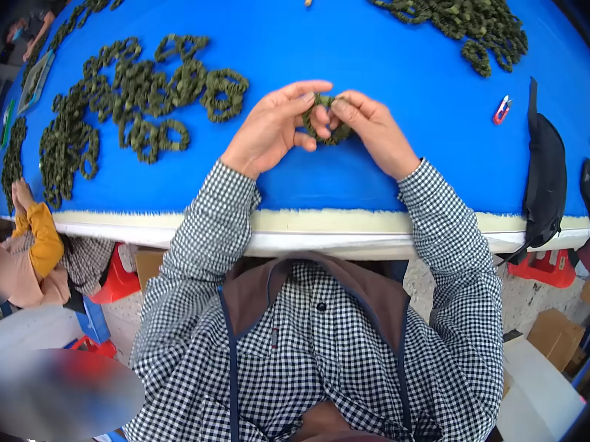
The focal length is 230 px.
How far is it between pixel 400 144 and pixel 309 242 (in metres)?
0.18

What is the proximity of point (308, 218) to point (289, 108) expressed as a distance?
15.5 cm

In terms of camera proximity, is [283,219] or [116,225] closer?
[283,219]

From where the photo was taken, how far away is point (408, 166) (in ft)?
0.76

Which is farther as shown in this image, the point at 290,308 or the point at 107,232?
the point at 107,232

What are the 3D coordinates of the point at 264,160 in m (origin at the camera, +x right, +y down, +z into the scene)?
(-0.036, -0.070, 0.256)

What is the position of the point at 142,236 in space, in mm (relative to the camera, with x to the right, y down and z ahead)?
(-288, 32, 360)

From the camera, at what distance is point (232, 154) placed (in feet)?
0.79

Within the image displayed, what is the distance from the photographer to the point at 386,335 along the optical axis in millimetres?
209

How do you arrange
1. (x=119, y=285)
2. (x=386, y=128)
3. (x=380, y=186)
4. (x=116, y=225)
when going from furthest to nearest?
(x=119, y=285) → (x=116, y=225) → (x=380, y=186) → (x=386, y=128)

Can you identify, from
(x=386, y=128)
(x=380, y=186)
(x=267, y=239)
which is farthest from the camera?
(x=267, y=239)

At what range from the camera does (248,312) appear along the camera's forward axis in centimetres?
22.3

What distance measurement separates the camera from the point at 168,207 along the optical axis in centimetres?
35.1

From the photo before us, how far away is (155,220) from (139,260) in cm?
74.4

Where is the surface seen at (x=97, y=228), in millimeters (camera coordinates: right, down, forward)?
(-459, 21, 378)

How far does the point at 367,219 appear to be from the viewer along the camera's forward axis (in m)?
0.31

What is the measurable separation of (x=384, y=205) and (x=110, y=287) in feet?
3.75

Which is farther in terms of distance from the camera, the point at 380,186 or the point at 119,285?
the point at 119,285

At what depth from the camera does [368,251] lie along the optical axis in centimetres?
32.4

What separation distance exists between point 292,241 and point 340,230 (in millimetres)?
70

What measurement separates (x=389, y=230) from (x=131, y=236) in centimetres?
46.5

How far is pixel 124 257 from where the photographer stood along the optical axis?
133.6 cm

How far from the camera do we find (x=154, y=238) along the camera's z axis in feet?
1.17
